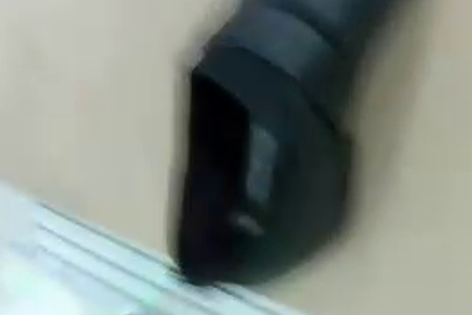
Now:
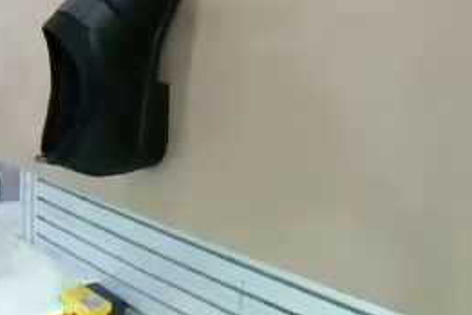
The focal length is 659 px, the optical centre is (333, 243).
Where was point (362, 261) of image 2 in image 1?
out of view
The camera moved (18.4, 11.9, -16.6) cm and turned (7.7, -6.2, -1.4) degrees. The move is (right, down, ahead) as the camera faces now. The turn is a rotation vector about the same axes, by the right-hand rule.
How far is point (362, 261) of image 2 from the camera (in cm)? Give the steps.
Match in image 1: out of view, so can't triangulate
Depth by eye ≈ 42.7 cm
